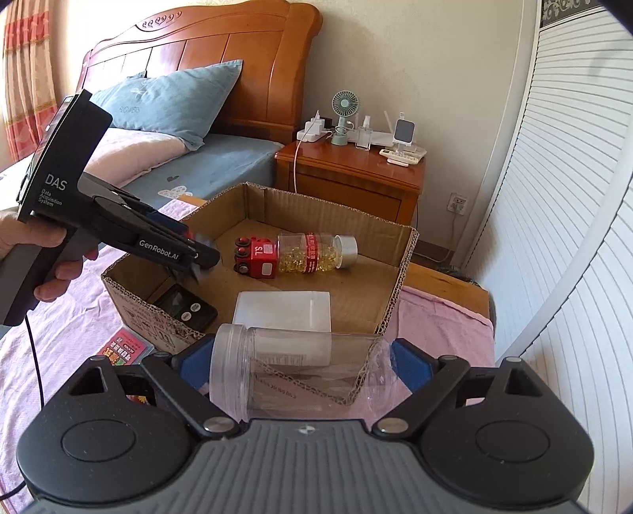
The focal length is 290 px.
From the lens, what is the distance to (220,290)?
1.044ft

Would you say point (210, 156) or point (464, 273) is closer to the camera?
point (210, 156)

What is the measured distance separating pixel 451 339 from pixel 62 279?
382 mm

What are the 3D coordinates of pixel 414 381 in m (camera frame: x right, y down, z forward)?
(0.043, 0.044, 0.108)

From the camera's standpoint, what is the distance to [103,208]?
0.486 feet

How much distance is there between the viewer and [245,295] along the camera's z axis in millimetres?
262

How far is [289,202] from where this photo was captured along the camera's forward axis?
0.398m

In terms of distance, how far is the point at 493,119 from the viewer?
34.46 inches

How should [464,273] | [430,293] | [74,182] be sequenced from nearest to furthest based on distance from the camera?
[74,182] < [430,293] < [464,273]

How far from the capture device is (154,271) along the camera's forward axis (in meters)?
0.300

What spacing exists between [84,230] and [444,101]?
47.60 inches

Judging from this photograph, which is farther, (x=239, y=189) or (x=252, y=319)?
(x=239, y=189)

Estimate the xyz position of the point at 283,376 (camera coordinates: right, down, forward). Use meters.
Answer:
(-0.010, 0.042, 0.112)

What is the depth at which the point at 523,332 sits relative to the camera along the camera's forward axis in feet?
1.611

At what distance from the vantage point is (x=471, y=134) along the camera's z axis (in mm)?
956

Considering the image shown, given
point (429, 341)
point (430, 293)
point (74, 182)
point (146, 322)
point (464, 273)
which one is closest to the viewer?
point (74, 182)

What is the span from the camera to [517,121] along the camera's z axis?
80.1 centimetres

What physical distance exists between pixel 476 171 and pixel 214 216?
1112mm

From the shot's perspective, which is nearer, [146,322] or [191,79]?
[146,322]

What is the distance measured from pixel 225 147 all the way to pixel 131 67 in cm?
96.6

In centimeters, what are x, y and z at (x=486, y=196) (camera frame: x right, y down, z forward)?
(75.0, -31.7, 105.7)

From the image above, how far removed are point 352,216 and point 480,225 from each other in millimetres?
1030

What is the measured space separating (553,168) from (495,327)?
1.580 ft
